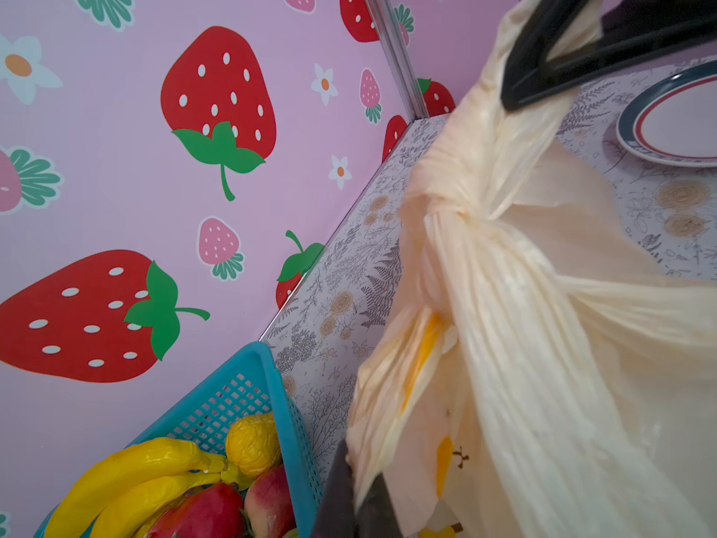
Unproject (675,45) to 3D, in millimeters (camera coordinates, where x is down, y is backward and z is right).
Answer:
(-65, -98, 99)

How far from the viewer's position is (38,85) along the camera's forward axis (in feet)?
1.095

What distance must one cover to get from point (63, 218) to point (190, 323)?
195 millimetres

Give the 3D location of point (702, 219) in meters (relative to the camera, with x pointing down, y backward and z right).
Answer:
(-0.044, -0.292, 0.330)

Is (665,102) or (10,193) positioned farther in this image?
(665,102)

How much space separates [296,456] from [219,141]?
0.429m

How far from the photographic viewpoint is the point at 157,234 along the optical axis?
0.425 metres

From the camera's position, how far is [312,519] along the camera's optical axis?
199 mm

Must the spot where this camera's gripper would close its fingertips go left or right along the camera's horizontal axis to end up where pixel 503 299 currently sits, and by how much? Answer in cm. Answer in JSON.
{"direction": "right", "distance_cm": 4.0}

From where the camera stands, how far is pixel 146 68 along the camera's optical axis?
1.300 ft

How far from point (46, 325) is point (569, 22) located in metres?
0.529

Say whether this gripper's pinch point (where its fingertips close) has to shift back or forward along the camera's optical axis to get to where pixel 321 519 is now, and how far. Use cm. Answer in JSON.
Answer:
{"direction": "back", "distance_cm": 3.1}

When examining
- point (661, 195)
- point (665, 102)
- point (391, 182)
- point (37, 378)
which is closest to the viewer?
point (661, 195)

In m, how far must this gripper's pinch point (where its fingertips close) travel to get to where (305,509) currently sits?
0.157

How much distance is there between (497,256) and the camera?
0.280ft

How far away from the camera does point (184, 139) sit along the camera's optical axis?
1.428 ft

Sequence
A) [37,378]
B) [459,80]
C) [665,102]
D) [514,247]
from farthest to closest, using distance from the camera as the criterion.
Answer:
[459,80], [665,102], [37,378], [514,247]

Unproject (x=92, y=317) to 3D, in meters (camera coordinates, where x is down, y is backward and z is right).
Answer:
(0.059, -0.385, -0.345)

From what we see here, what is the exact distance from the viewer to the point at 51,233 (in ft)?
1.155

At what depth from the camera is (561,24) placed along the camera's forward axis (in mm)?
97

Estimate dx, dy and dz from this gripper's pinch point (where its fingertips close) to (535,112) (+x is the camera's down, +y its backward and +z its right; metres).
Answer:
(-0.108, -0.022, 0.066)

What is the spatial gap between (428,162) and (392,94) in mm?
698

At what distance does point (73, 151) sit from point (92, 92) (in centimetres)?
6.9

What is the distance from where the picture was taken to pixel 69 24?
345mm

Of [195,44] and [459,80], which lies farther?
[459,80]

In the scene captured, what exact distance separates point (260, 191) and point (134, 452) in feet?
1.236

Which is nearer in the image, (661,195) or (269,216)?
(661,195)
